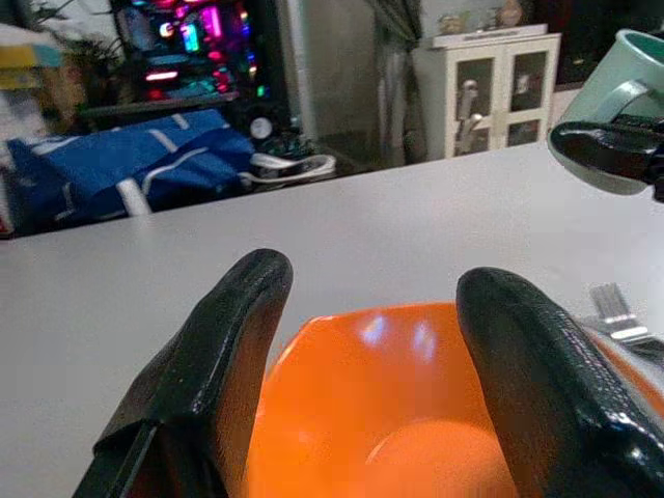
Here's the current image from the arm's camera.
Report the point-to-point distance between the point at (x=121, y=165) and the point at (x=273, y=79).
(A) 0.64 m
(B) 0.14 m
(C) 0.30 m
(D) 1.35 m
A
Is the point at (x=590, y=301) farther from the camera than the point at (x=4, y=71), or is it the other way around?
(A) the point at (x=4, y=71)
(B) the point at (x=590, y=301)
A
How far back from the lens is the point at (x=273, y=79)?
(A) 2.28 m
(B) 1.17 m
B
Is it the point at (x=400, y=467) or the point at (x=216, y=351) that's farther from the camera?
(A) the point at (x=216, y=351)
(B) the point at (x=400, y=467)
B
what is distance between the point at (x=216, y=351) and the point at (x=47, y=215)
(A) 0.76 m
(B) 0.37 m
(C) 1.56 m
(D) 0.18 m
A
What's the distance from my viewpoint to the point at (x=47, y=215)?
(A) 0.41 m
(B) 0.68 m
B
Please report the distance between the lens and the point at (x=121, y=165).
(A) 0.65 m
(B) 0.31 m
A
